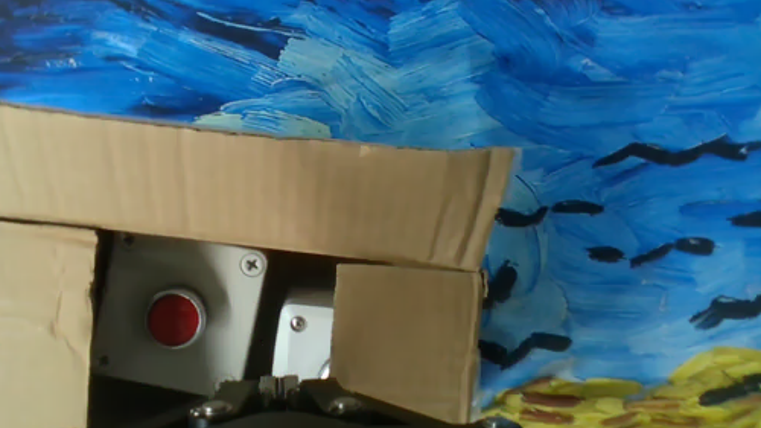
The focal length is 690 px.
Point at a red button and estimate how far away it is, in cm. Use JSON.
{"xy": [174, 320], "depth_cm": 31.8}
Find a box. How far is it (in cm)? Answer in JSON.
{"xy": [72, 175], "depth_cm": 25.8}
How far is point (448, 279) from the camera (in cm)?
26.4
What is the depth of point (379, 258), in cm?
26.6
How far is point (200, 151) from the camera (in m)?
0.241
